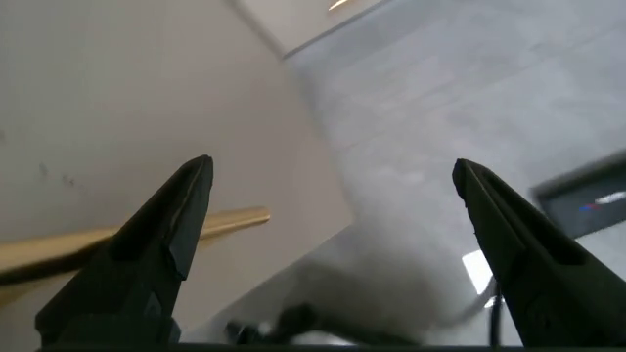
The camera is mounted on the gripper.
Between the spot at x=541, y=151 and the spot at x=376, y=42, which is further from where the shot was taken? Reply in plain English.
It's the spot at x=376, y=42.
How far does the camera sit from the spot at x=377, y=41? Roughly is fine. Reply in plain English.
About 75 cm from the camera.
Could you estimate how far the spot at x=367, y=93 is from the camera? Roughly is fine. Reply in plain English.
Roughly 75 cm from the viewpoint.
